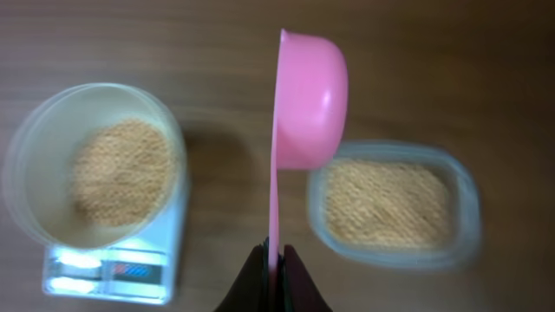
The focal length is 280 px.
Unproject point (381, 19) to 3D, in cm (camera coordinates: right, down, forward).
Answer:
(15.6, -19.9, 40.9)

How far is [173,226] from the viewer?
0.34m

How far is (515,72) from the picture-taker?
38.5 centimetres

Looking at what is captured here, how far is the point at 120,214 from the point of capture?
314 mm

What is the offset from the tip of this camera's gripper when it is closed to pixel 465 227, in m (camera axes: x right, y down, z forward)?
(0.191, 0.037, 0.185)

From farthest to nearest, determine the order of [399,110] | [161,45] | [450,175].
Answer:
[161,45], [399,110], [450,175]

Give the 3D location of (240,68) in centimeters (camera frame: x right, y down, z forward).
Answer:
(-4.9, -12.5, 40.2)

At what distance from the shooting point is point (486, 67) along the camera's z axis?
388 millimetres

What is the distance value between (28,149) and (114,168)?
0.08 metres

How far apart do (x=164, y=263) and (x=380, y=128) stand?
0.32m

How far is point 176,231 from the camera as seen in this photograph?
34.5cm

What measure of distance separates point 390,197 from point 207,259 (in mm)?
234

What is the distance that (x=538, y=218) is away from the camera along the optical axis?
1.137 feet

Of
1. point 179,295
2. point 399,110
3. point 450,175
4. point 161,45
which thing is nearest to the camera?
point 450,175

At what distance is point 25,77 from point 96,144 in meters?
0.21

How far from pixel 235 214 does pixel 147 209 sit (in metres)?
0.10

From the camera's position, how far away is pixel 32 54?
419 millimetres

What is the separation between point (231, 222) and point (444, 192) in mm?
253

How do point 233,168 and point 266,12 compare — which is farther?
point 266,12

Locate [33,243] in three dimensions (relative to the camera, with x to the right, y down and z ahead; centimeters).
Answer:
(-31.3, 11.5, 36.2)

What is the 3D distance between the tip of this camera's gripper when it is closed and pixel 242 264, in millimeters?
275

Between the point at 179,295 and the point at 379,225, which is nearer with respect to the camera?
the point at 379,225

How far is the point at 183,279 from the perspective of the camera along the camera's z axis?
34.7 centimetres

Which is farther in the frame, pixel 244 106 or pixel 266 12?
pixel 266 12

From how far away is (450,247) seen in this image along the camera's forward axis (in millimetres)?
280

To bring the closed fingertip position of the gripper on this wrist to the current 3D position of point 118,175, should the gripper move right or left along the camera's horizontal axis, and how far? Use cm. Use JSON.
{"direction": "left", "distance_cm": 17.5}

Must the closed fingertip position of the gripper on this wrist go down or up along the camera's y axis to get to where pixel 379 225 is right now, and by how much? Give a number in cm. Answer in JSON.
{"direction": "down", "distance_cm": 4.4}
